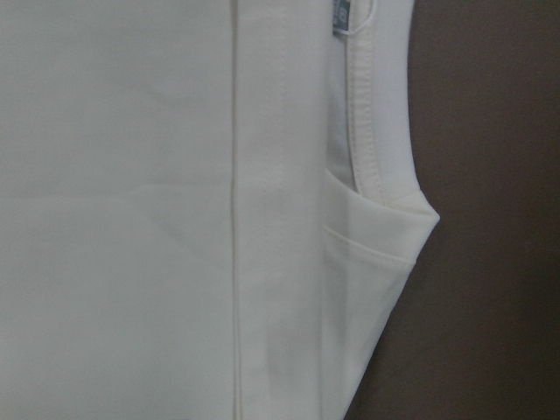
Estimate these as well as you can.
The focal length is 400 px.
Operator: Guess how far the small neck label is from the lens. A rough figure will do.
Robot: 7 inches
